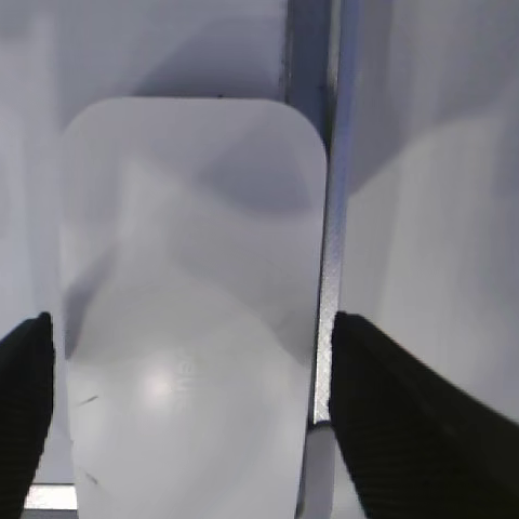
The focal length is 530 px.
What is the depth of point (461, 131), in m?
0.154
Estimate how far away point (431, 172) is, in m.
0.159
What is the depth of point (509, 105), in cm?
15.1
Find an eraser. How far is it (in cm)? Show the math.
Position in the image: (191, 302)
Opposite edges: (64, 308), (315, 308)
Size in the image = 315 - 64 = 251 px
Actual size ≈ 6.3 cm
Distance = focal length * actual size / size in the image = 530 * 6.3 / 251 = 13.3 cm
